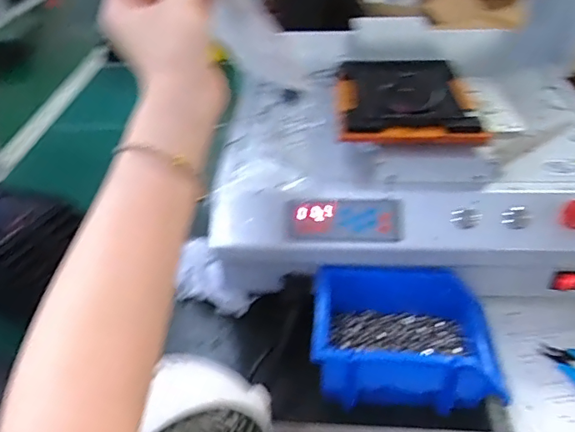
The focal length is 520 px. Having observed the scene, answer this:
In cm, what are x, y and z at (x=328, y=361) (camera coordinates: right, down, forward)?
(3.7, 13.0, 46.5)

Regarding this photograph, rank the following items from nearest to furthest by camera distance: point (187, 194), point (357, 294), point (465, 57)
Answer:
point (187, 194)
point (357, 294)
point (465, 57)

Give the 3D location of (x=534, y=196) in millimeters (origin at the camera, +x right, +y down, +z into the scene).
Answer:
(251, -20, 526)

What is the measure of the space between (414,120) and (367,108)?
0.05 metres

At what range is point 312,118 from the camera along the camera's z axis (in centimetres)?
68.3

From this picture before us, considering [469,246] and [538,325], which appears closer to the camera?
[469,246]

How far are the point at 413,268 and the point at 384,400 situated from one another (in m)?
0.13

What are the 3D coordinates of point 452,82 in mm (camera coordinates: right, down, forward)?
(200, -160, 626)

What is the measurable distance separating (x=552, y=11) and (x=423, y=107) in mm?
684

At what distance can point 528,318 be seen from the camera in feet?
1.92

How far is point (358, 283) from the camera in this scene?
555mm

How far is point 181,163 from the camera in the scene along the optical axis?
0.29m

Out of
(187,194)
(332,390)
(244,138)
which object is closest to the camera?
(187,194)

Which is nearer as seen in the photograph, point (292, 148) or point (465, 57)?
point (292, 148)

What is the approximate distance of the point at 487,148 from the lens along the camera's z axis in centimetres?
53.8

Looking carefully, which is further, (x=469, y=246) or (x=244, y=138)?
(x=244, y=138)

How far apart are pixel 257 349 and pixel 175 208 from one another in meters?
0.31

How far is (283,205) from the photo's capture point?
536 mm

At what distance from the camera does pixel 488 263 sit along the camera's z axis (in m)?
0.53

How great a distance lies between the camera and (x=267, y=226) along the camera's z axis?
0.53 meters

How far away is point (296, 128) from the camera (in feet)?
2.15

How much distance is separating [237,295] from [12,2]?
1789 mm

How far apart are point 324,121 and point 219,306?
265mm
